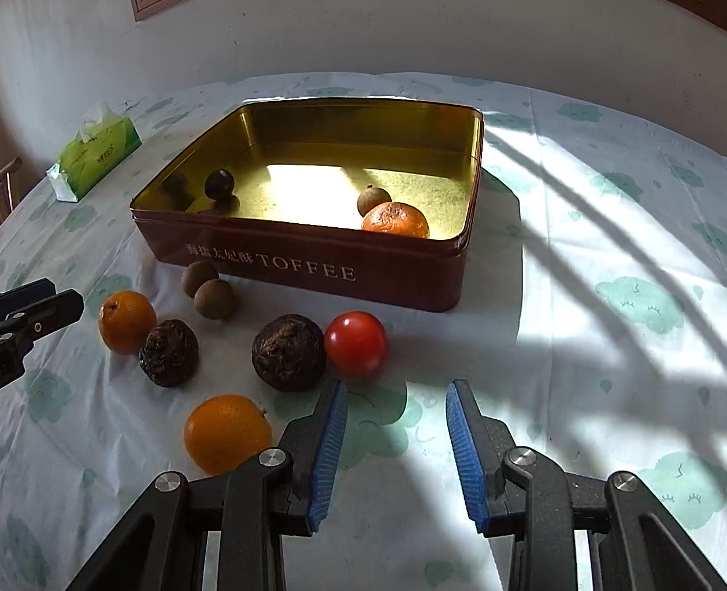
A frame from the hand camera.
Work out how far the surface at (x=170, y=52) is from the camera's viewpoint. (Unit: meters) It's roughly 0.654 m from the lens.
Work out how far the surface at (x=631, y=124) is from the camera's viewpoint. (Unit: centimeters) I'd say 33.8 cm.
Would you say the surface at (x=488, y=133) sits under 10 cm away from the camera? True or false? false
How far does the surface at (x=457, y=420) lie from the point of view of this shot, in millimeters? Close to 100 mm.
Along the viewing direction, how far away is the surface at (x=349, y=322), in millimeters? I'd estimate 161 mm.
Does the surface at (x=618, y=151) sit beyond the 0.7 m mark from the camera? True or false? false
